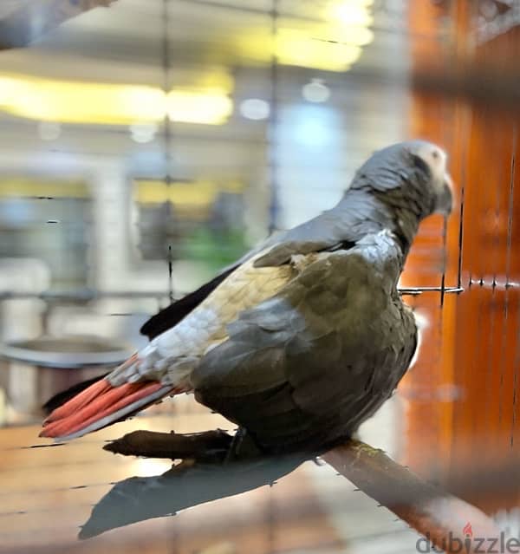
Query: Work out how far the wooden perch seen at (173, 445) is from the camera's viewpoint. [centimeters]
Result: It's 47.9 cm away.
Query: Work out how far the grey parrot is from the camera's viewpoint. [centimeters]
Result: It's 43.5 cm away.
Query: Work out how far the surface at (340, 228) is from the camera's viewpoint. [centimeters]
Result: It's 49.8 cm away.
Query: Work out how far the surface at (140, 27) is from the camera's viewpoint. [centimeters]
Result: It's 48.8 cm away.
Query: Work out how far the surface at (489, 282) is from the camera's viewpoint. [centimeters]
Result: It's 62.8 cm away.
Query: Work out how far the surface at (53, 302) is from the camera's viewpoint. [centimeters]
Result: It's 49.7 cm away.
